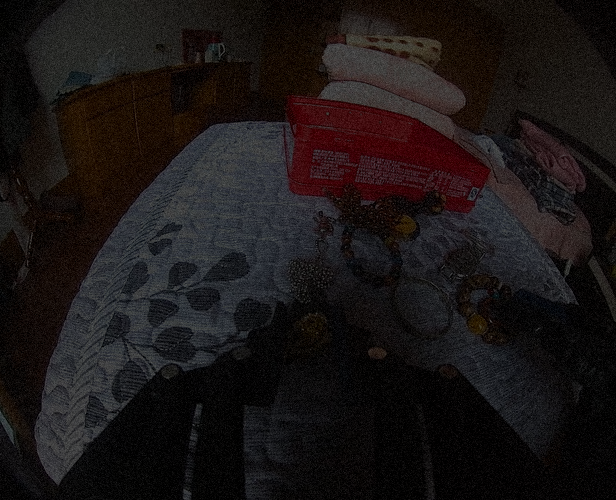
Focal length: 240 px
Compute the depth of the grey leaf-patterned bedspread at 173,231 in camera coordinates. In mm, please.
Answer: about 165 mm
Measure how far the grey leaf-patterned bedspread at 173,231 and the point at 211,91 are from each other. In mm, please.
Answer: about 2309 mm
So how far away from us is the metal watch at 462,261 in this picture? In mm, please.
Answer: about 172 mm
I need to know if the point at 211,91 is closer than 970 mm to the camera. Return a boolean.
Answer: false
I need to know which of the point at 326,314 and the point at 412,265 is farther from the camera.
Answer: the point at 412,265
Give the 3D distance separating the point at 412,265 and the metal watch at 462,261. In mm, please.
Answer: about 49 mm
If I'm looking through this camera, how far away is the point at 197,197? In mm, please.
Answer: about 202 mm
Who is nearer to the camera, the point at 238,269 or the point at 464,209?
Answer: the point at 238,269
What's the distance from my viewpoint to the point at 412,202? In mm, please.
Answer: about 226 mm
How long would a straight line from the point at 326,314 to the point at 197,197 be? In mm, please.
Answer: about 161 mm
